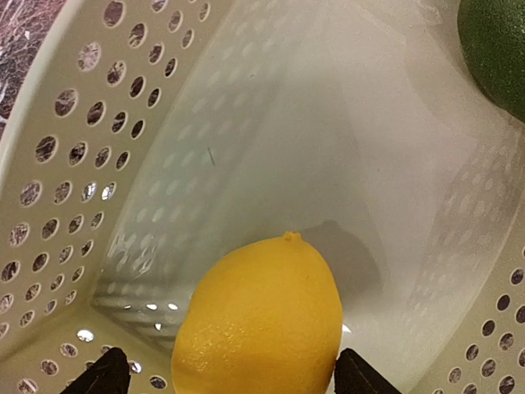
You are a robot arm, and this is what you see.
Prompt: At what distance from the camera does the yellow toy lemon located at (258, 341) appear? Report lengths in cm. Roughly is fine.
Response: 9 cm

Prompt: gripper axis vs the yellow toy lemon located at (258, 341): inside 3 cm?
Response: yes

